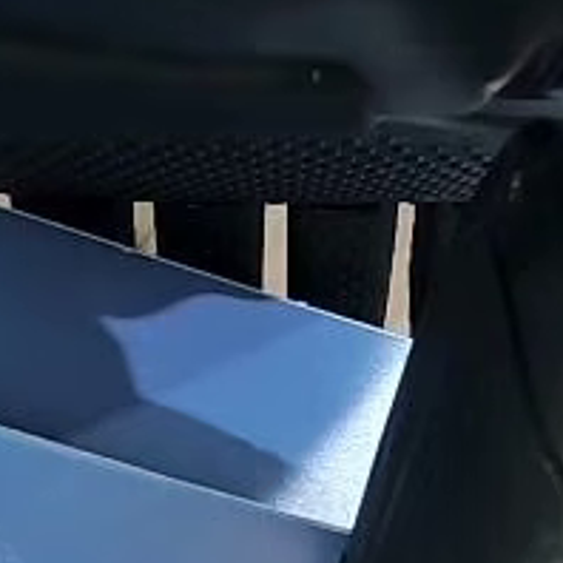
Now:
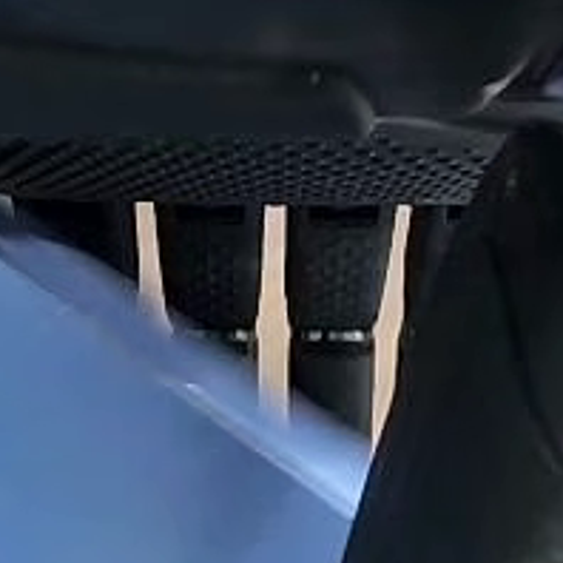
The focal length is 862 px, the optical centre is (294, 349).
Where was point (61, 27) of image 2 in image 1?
on the gripper
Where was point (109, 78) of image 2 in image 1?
on the gripper
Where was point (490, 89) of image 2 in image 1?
on the gripper
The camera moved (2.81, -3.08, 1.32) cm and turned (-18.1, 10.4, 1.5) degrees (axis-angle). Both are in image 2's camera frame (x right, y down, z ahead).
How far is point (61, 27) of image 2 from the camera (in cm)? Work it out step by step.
Match in image 1: it moves with the camera, so can't triangulate
Depth ~ 5.7 cm
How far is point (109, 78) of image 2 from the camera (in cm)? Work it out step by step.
Match in image 1: it moves with the camera, so can't triangulate
Depth ~ 6.1 cm
